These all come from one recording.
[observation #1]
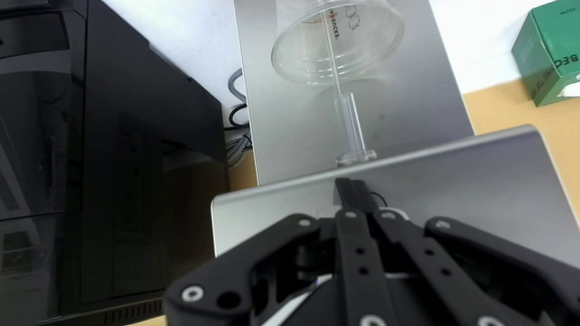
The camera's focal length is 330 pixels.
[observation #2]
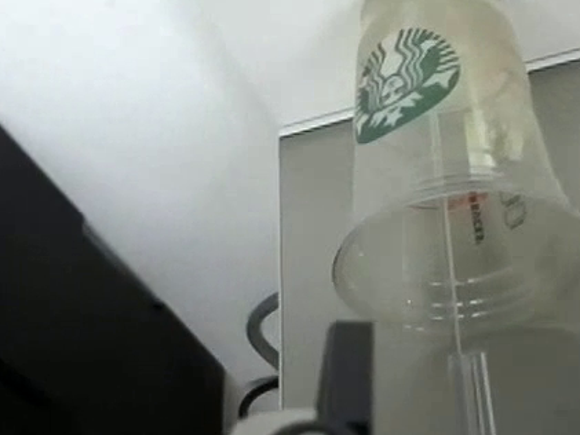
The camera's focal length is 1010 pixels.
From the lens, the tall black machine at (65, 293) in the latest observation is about 55.4 cm away.
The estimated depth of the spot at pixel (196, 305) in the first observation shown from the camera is 8.2 cm.
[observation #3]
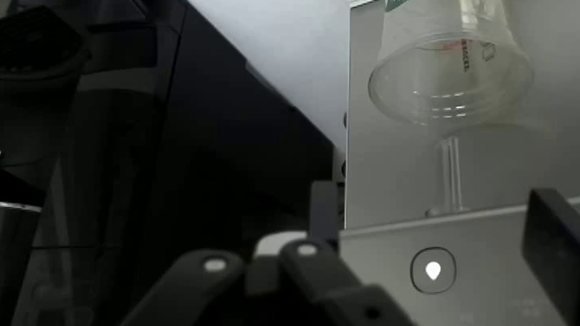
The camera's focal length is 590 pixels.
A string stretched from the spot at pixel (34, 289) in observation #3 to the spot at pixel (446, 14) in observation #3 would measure 31.9 cm.
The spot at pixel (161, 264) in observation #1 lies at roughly 35.5 cm from the camera.
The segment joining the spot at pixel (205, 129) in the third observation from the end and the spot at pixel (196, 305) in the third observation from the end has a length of 46.9 cm.
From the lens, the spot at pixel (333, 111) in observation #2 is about 50.0 cm away.
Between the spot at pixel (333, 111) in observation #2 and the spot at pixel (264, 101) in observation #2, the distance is 3.4 cm.
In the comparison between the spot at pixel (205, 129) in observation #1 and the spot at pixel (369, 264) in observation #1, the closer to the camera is the spot at pixel (369, 264) in observation #1.
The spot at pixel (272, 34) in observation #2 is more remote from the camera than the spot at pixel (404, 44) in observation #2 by 7.3 cm.
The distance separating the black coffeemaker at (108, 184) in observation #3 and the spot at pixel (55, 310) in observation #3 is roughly 9.4 cm.
